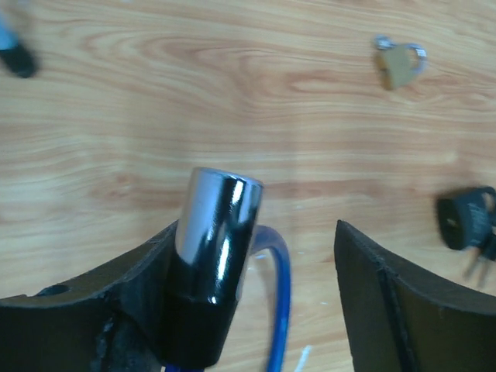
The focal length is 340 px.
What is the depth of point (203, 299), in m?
0.112
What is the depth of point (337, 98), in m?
0.306
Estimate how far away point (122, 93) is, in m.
0.238
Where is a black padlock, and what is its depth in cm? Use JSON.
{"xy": [461, 207], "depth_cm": 33.4}
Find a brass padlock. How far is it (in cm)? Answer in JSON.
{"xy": [400, 73], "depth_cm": 31.9}
